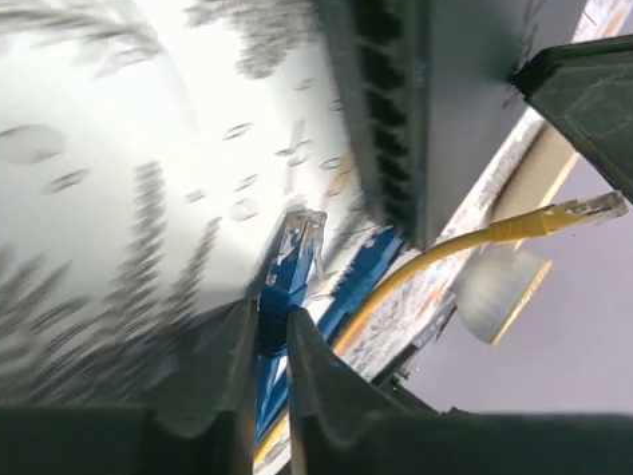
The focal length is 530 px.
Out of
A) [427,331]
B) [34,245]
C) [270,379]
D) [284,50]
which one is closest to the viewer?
[34,245]

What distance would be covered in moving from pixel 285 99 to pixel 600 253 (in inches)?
26.67

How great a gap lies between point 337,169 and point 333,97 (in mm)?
29

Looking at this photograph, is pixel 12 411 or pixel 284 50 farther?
pixel 284 50

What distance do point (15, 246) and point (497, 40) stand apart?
0.354 feet

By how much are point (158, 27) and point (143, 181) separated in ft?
0.083

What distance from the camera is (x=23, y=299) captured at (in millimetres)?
77

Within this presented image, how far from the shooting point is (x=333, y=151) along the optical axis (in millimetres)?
143

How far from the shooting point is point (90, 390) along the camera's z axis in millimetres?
105

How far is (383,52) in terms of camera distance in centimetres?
9.7

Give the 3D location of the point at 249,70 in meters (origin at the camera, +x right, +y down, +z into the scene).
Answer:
(-0.012, -0.030, 0.095)

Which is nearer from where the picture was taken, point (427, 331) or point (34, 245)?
point (34, 245)

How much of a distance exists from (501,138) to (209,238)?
0.123 m

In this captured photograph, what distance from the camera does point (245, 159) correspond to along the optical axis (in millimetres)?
109

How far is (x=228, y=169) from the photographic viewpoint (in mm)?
105

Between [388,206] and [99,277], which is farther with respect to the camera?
[388,206]

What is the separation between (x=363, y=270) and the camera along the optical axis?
184 mm

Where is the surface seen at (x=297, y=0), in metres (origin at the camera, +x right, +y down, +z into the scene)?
(-0.003, -0.043, 0.095)

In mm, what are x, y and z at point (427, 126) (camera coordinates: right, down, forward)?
(23, -24, 114)

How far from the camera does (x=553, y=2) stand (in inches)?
5.81

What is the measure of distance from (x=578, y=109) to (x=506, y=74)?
24 millimetres

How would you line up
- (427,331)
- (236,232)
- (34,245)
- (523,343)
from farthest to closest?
(523,343)
(427,331)
(236,232)
(34,245)

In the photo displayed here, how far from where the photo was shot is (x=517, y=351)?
0.754 m
